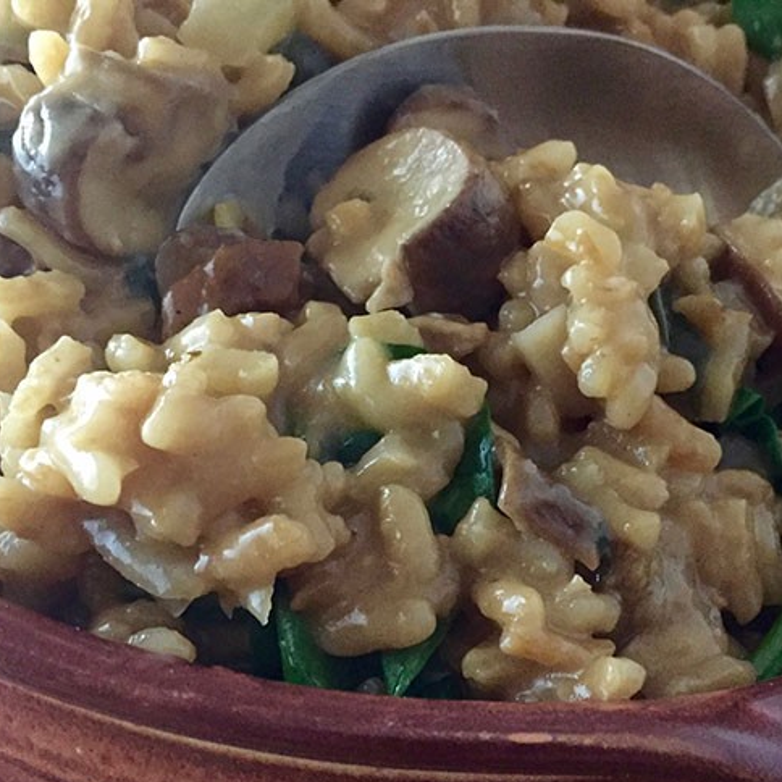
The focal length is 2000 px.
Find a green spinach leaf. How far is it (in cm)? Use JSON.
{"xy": [469, 475], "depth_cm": 27.5}
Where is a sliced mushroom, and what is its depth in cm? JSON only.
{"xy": [117, 149], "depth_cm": 28.0}
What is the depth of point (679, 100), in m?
0.320
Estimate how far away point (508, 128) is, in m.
0.317
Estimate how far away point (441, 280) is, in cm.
28.4
